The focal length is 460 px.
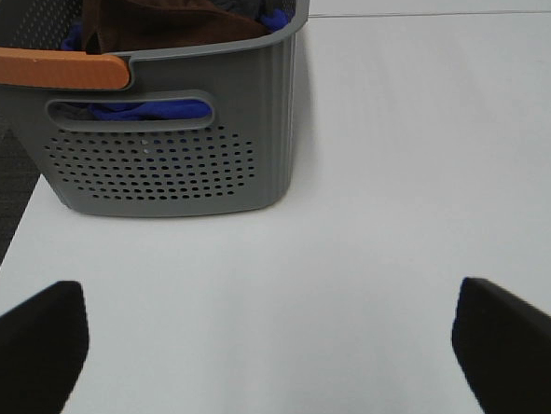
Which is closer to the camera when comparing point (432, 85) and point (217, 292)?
point (217, 292)

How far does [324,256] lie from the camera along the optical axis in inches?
16.81

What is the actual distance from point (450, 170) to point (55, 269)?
0.405 meters

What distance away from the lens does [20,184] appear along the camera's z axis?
4.974ft

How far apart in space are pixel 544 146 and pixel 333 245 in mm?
268

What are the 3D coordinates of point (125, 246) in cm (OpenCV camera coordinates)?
(-14.3, 3.8, 44.1)

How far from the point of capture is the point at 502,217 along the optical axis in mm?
448

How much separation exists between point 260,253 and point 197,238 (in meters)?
0.064

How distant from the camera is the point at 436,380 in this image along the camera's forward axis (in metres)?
0.355

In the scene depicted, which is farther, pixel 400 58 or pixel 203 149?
pixel 400 58

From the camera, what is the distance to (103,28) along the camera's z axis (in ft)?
1.512

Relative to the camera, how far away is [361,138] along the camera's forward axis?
0.525 metres

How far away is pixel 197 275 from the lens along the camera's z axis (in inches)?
16.48

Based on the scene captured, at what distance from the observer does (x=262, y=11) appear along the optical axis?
1.943ft

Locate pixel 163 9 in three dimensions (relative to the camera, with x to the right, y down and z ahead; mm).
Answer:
(-112, -198, 458)

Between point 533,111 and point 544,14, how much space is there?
234mm

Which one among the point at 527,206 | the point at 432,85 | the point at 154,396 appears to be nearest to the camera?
the point at 154,396
